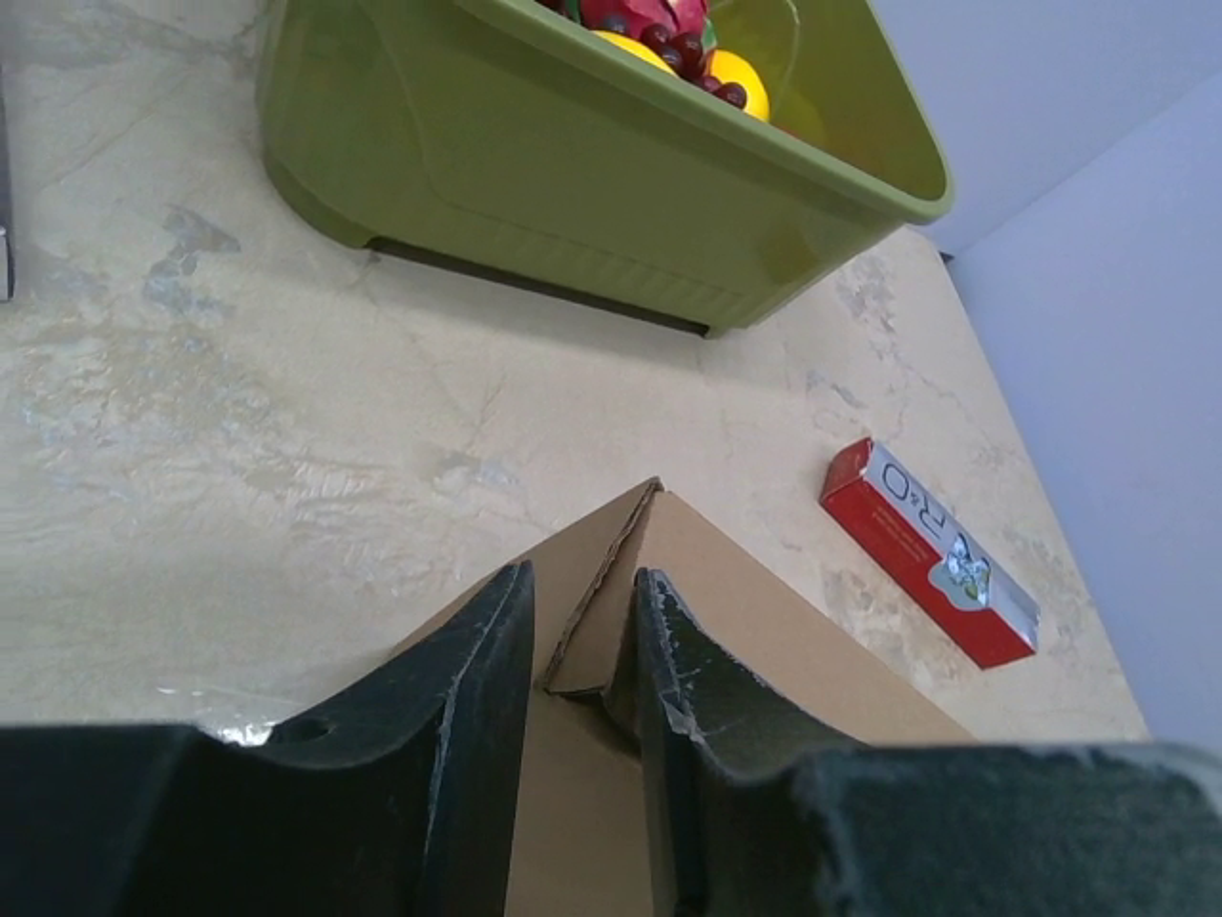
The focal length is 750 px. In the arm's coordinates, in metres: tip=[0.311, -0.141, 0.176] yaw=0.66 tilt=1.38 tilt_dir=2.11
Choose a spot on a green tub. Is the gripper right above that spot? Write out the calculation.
Green tub: pixel (478, 132)
Going straight down, the gripper lands at: (554, 603)
Gap right in the image ≈ -0.009 m
Gap up in the image ≈ 0.221 m
Image right, in the arm's axes = (cos(yaw), sin(yaw)) = (cos(0.66), sin(0.66)) = (0.790, 0.613)
Image up, in the arm's axes = (-sin(yaw), cos(yaw)) = (-0.613, 0.790)
Move = gap right × image right + gap up × image up = -0.009 × (0.790, 0.613) + 0.221 × (-0.613, 0.790) = (-0.143, 0.169) m
Target = tip + move = (0.311, -0.141) + (-0.143, 0.169) = (0.168, 0.028) m
Distance to move = √((-0.143)² + 0.169²) = 0.221 m
Lined up (within 0.02 m)? 0.221 ≥ 0.02, so no
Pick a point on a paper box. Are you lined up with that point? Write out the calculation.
Paper box: pixel (579, 841)
Going straight down, the gripper lands at: (554, 603)
Gap right in the image ≈ 0.016 m
Gap up in the image ≈ -0.045 m
Image right, in the arm's axes = (cos(yaw), sin(yaw)) = (cos(0.66), sin(0.66)) = (0.790, 0.613)
Image up, in the arm's axes = (-sin(yaw), cos(yaw)) = (-0.613, 0.790)
Move = gap right × image right + gap up × image up = 0.016 × (0.790, 0.613) + (-0.045) × (-0.613, 0.790) = (0.040, -0.026) m
Target = tip + move = (0.311, -0.141) + (0.040, -0.026) = (0.351, -0.167) m
Distance to move = √(0.040² + (-0.026)²) = 0.048 m
Lined up (within 0.02 m)? 0.048 ≥ 0.02, so no
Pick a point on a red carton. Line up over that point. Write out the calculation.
Red carton: pixel (881, 505)
Going straight down, the gripper lands at: (554, 603)
Gap right in the image ≈ 0.317 m
Gap up in the image ≈ 0.163 m
Image right, in the arm's axes = (cos(yaw), sin(yaw)) = (cos(0.66), sin(0.66)) = (0.790, 0.613)
Image up, in the arm's axes = (-sin(yaw), cos(yaw)) = (-0.613, 0.790)
Move = gap right × image right + gap up × image up = 0.317 × (0.790, 0.613) + 0.163 × (-0.613, 0.790) = (0.151, 0.323) m
Target = tip + move = (0.311, -0.141) + (0.151, 0.323) = (0.462, 0.182) m
Distance to move = √(0.151² + 0.323²) = 0.357 m
Lined up already (within 0.02 m)? 0.357 ≥ 0.02, so no
